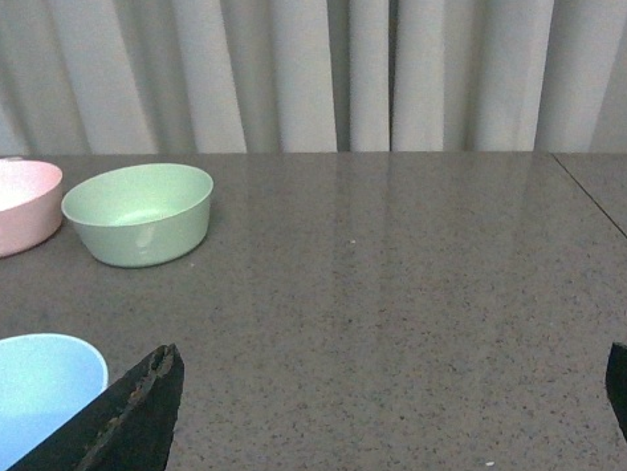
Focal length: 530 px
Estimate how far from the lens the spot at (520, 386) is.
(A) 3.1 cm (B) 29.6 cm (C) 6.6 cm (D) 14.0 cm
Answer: B
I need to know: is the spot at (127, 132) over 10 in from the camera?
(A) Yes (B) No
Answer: A
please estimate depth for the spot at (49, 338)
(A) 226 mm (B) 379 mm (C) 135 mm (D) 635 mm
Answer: A
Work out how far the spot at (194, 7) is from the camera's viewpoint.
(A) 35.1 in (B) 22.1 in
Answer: B
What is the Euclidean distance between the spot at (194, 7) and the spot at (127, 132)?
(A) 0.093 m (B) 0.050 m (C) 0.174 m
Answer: C
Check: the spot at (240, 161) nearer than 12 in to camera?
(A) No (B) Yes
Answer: A
